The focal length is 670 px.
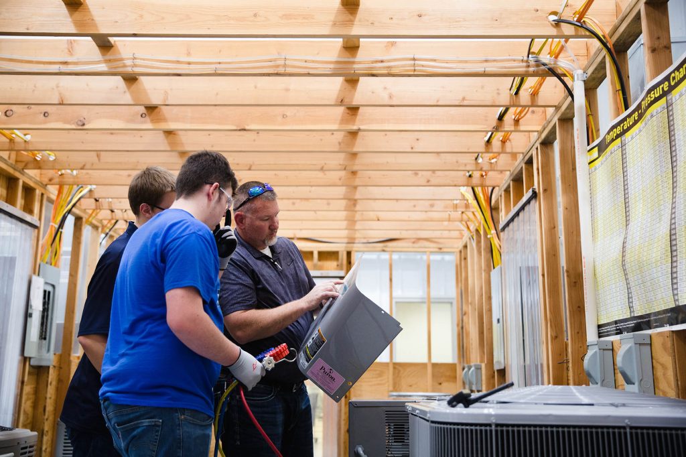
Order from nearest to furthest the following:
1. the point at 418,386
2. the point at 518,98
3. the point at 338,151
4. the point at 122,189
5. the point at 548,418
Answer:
the point at 548,418
the point at 518,98
the point at 338,151
the point at 122,189
the point at 418,386

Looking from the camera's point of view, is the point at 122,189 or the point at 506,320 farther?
the point at 122,189

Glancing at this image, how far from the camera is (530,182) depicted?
4816 mm

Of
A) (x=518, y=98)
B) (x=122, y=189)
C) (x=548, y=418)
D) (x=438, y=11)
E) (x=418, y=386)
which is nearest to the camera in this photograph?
(x=548, y=418)

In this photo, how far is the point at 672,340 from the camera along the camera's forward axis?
238 cm

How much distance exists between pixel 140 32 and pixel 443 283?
8.01 metres

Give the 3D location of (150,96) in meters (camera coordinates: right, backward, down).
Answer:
(-1.20, -4.16, -0.82)

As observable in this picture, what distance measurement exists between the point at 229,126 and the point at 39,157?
6.36ft

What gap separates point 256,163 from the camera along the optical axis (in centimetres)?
537

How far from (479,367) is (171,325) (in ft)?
16.5

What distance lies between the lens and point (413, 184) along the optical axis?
5785 millimetres

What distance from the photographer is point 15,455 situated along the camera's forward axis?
314 cm

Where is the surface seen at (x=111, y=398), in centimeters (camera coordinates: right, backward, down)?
(-62, -178, 45)

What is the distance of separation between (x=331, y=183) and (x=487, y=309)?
6.32ft

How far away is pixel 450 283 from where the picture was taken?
1050 centimetres

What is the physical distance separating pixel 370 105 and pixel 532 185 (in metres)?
1.45

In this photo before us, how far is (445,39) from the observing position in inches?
133

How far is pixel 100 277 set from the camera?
2.40 metres

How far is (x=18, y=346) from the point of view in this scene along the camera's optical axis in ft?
18.4

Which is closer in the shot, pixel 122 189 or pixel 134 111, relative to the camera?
pixel 134 111

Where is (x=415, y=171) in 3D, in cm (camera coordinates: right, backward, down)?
(63, -582, -49)

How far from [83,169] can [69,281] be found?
1527mm

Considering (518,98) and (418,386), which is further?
(418,386)
